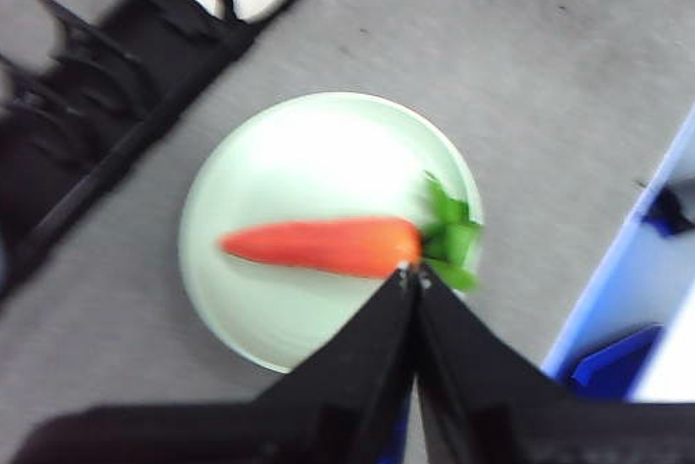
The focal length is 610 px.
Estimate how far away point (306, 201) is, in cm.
44.4
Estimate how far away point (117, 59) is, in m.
0.489
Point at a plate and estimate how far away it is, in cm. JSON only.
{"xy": [324, 155], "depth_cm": 45.8}
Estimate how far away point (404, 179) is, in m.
0.444
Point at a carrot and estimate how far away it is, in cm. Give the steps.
Location: (366, 247)
Endpoints: (221, 247), (420, 247)
Apparent size = 420 - 221 = 199 px
Physical size ~ 13.8 cm
Distance = focal length * physical size / apparent size = 610 * 13.8 / 199 = 42.3 cm
